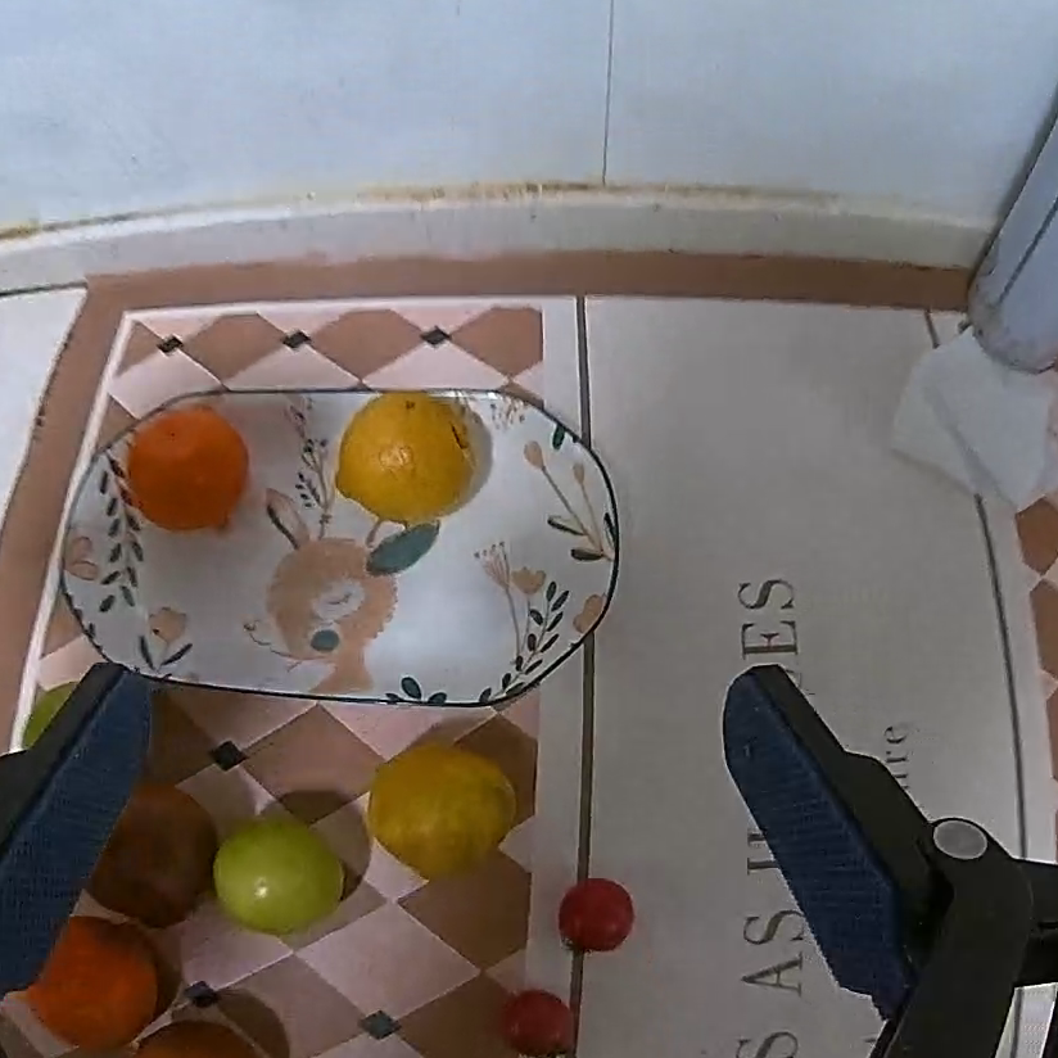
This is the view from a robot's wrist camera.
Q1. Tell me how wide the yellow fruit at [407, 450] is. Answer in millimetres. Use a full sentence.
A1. The yellow fruit at [407, 450] has a width of 61 millimetres.

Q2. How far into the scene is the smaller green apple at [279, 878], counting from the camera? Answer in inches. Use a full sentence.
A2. The smaller green apple at [279, 878] has a depth from the camera of 10.7 inches.

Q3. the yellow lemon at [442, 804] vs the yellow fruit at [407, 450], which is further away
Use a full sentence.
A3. Looking at the yellow lemon at [442, 804] and the yellow fruit at [407, 450], the one further back is the yellow fruit.

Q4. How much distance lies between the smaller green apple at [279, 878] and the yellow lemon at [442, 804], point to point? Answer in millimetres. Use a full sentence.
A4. A string stretched from the smaller green apple at [279, 878] to the yellow lemon at [442, 804] would measure 71 millimetres.

